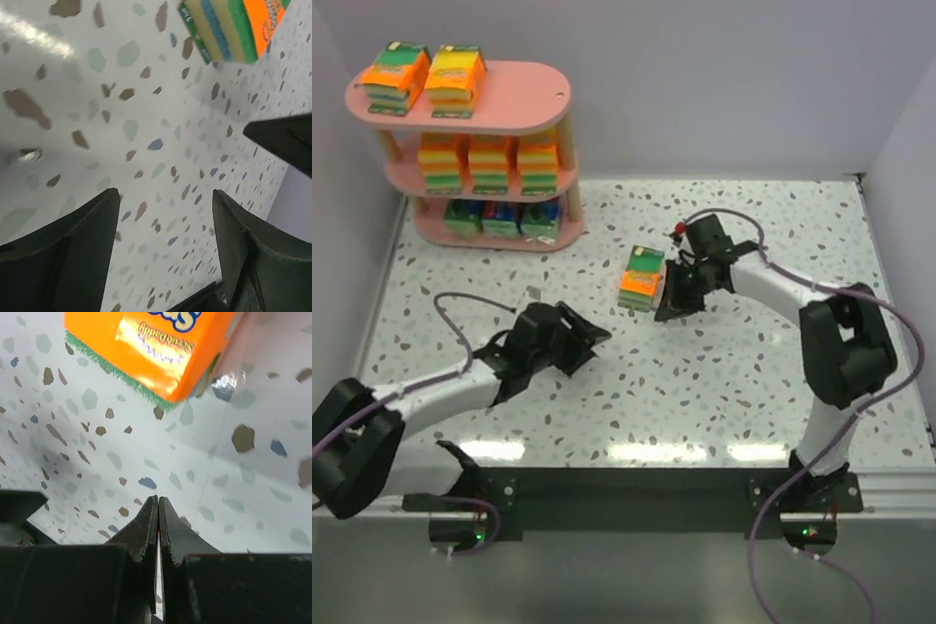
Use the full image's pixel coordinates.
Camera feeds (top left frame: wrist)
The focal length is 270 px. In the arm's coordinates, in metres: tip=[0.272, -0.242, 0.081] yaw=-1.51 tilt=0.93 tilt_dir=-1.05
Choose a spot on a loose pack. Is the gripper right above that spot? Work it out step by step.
Loose pack: pixel (236, 20)
Spot straight below the gripper: (91, 157)
Gap right in the image ≈ 0.107 m
Gap up in the image ≈ 0.086 m
Image right, in the arm's axes = (cos(yaw), sin(yaw)) = (cos(-1.51), sin(-1.51)) = (0.061, -0.998)
Image up, in the arm's axes = (-sin(yaw), cos(yaw)) = (0.998, 0.061)
Move = gap right × image right + gap up × image up = 0.107 × (0.061, -0.998) + 0.086 × (0.998, 0.061) = (0.092, -0.102) m
Goal = tip + move = (0.272, -0.242) + (0.092, -0.102) = (0.364, -0.344) m
Length of the move = √(0.092² + (-0.102)²) = 0.137 m
Lined up (within 0.02 m)? 0.137 ≥ 0.02, so no
